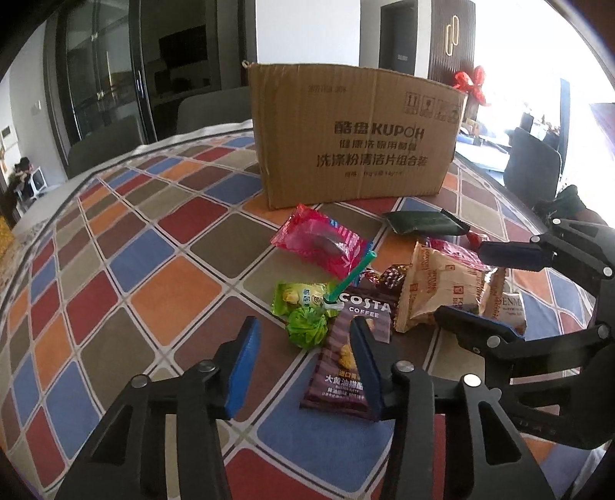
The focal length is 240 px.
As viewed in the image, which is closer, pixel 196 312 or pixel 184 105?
pixel 196 312

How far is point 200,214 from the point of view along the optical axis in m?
0.246

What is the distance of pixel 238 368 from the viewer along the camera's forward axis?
0.254 feet

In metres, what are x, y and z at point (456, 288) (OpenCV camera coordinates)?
(0.094, 0.016, 0.123)

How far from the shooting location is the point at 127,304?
0.528ft

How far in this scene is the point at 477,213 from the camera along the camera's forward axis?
254mm

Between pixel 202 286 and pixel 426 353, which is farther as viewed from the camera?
pixel 202 286

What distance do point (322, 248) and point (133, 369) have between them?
168 millimetres

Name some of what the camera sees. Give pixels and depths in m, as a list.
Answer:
- dark green packet (423, 223): 0.207 m
- checkered tablecloth (154, 250): 0.207 m
- purple Costa cookie packet (338, 369): 0.123 m
- tan biscuit packet (442, 289): 0.128 m
- pink packet (319, 242): 0.173 m
- small yellow-green packet (292, 298): 0.151 m

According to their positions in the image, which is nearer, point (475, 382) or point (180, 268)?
point (475, 382)

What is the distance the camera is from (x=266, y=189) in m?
0.223

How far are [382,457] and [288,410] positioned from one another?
62mm

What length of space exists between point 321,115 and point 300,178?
2.60 inches

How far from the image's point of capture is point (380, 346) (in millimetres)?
88

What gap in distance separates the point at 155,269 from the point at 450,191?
38.3cm

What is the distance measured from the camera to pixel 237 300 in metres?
0.168

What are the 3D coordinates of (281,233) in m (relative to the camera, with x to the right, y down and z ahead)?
(-0.017, -0.021, 0.171)

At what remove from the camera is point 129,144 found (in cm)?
58.0
